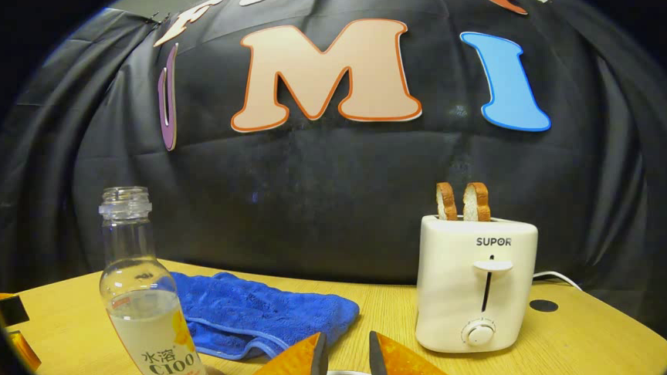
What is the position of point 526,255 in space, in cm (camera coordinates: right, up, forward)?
(18.9, -6.5, 17.6)

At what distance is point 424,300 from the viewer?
22.5 cm

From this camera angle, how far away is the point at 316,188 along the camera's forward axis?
47.9cm

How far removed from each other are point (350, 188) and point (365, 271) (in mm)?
200

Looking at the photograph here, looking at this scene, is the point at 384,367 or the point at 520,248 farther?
the point at 520,248

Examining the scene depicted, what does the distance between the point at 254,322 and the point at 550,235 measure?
1.836 feet

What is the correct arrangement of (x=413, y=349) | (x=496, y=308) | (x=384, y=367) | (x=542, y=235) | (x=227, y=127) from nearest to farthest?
(x=384, y=367)
(x=496, y=308)
(x=413, y=349)
(x=542, y=235)
(x=227, y=127)

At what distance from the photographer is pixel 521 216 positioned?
0.37 metres

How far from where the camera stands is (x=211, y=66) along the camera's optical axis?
519 mm

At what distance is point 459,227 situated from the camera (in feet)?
0.69

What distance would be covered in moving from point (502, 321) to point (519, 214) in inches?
11.62

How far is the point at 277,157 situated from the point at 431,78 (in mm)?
361

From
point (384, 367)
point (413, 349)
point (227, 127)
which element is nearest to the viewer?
point (384, 367)

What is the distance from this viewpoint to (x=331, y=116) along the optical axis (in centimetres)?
46.3

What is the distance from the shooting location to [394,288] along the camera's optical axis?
455 mm

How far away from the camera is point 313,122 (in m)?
0.47

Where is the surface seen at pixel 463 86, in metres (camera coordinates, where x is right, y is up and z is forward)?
(0.252, 0.246, 0.412)

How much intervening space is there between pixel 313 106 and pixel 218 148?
0.779 feet

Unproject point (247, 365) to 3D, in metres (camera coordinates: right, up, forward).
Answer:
(-0.101, -0.211, 0.187)

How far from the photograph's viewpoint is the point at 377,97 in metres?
0.45

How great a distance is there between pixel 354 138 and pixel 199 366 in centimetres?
45.0

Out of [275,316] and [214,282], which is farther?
[214,282]

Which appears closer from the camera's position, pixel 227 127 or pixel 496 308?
pixel 496 308
